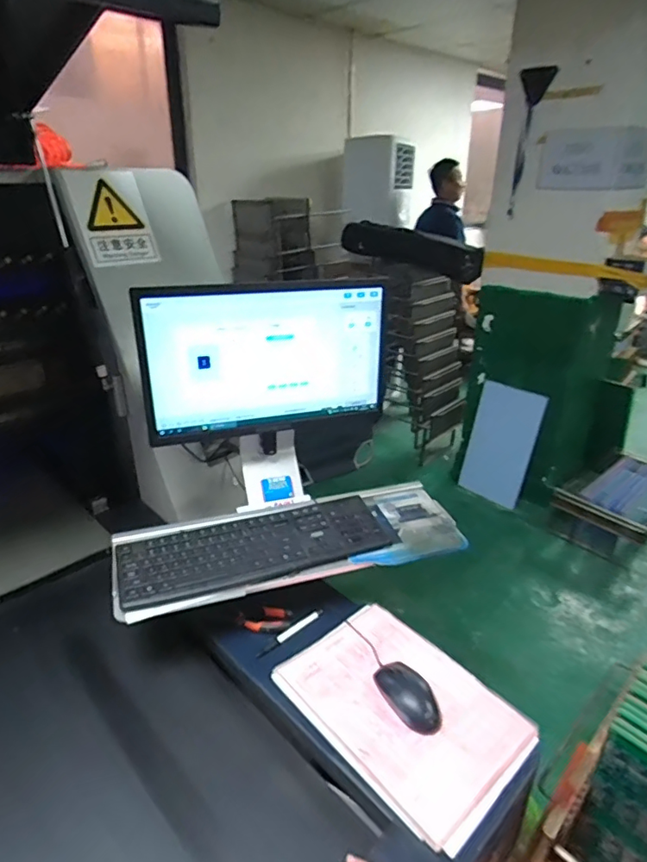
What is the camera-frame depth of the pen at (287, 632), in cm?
87.5
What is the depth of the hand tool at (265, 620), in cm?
88.4
